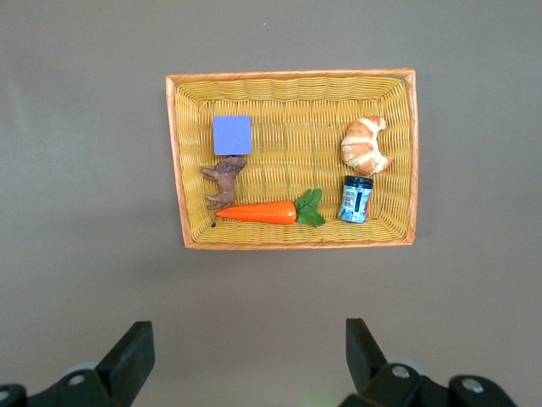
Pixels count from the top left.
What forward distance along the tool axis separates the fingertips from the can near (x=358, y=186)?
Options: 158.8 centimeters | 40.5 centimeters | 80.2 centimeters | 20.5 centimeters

40.5 centimeters

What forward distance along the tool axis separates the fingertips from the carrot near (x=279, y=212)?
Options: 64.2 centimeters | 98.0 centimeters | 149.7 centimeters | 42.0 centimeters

42.0 centimeters

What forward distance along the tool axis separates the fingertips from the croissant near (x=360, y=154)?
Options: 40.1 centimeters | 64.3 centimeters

40.1 centimeters

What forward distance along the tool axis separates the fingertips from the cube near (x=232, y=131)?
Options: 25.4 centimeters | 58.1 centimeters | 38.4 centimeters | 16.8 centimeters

38.4 centimeters

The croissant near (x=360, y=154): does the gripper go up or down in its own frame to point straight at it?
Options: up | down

up

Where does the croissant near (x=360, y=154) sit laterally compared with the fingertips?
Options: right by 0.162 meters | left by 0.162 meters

right by 0.162 meters

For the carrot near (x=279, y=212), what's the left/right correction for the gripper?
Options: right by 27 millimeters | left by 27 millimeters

right by 27 millimeters

